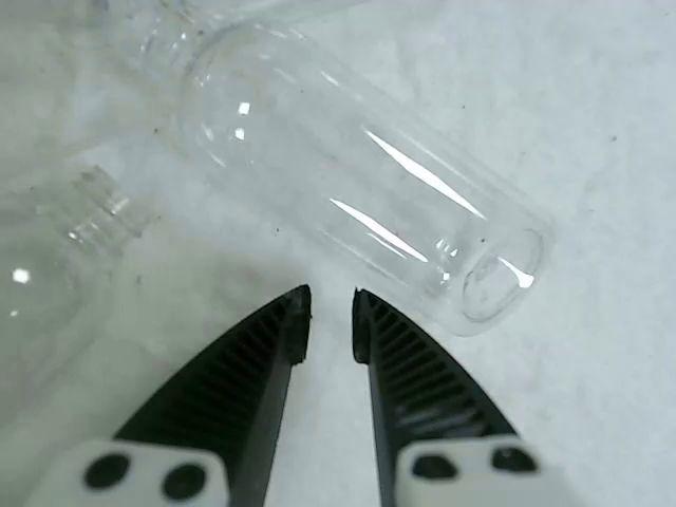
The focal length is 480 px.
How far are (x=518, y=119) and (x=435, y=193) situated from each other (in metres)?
0.042

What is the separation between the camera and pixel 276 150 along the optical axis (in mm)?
150

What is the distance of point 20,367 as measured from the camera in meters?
0.134

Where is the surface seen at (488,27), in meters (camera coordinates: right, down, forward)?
(0.055, -0.077, 0.170)

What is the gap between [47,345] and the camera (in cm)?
13.5

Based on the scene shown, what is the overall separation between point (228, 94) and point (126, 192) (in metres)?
0.044

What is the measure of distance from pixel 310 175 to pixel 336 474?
91 mm

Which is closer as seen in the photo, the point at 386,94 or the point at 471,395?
the point at 471,395

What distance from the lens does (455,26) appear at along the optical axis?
0.549ft

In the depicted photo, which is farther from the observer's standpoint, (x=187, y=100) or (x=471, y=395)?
(x=187, y=100)

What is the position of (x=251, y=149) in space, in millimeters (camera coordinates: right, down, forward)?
(-25, -30, 148)

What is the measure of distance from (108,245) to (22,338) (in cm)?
3.4

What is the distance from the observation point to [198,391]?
0.096 meters

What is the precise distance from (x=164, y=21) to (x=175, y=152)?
4.2 cm

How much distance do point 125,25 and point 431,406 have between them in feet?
0.461

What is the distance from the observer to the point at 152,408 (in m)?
0.090

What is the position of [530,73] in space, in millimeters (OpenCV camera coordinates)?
(70, -62, 172)

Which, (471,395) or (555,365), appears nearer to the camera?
(471,395)

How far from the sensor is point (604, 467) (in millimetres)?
161

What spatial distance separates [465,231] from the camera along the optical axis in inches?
6.46

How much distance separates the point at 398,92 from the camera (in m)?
0.160
